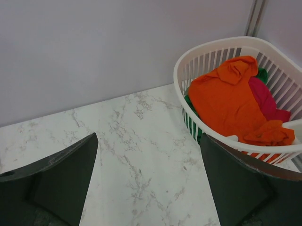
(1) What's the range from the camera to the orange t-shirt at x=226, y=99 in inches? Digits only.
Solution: 21.2
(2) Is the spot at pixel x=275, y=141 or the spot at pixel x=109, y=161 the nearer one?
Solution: spot at pixel x=275, y=141
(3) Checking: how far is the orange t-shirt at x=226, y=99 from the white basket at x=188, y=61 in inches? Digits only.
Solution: 6.6
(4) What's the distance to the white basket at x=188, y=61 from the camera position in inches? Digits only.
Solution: 23.1
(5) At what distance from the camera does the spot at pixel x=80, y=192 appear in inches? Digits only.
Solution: 4.5
